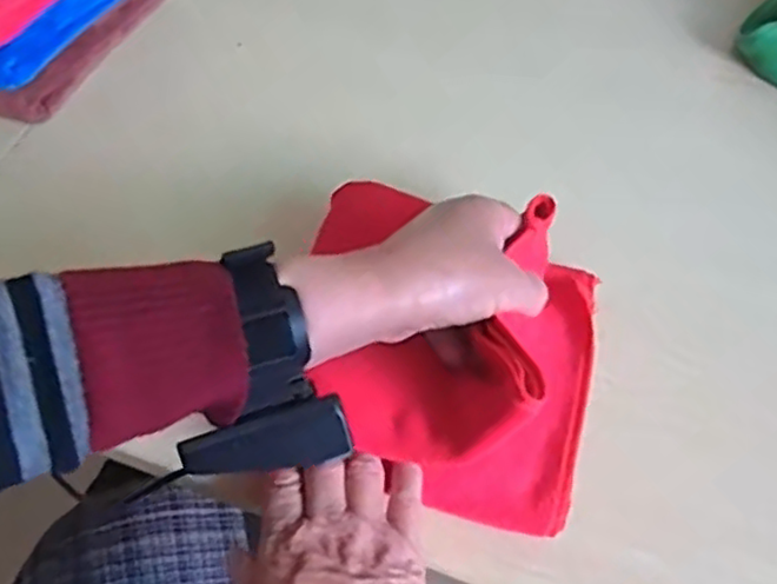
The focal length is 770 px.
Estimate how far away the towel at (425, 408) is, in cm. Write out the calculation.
Edge pixels: (540, 194), (540, 537)
True size ≈ 17.6 cm
Apparent size = 537 - 194 = 343 px
Distance from the camera = focal length × true size / apparent size = 770 × 17.6 / 343 = 39.5 cm
